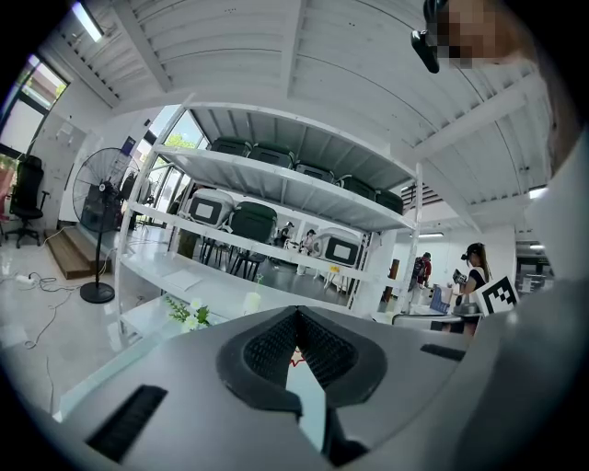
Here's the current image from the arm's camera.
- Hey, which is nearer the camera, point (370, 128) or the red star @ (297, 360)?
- It's the red star @ (297, 360).
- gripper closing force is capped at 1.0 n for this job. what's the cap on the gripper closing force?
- the gripper closing force is capped at 1.0 n.
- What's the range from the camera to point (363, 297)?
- It's roughly 50.1 in from the lens.
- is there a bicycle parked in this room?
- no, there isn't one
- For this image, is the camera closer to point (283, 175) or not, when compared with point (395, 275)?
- Yes
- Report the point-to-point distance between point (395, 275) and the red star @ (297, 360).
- About 171.9 in.
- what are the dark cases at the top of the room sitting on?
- the white metal shelf
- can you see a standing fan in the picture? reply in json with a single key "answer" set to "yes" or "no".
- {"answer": "yes"}
